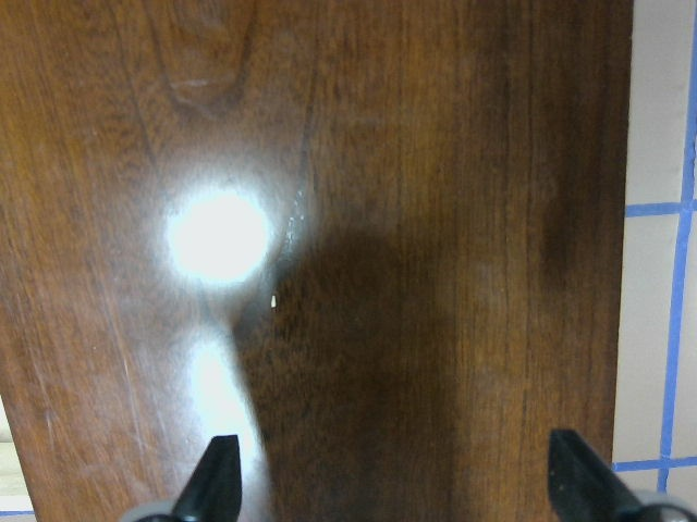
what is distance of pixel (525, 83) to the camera 7.0 in
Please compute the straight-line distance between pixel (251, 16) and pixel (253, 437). 6.3 in
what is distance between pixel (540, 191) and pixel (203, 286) 5.1 in
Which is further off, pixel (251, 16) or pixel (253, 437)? pixel (253, 437)
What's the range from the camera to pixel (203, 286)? 7.6 in
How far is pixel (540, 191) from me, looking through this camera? 7.3 in
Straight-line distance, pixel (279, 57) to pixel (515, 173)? 3.6 in
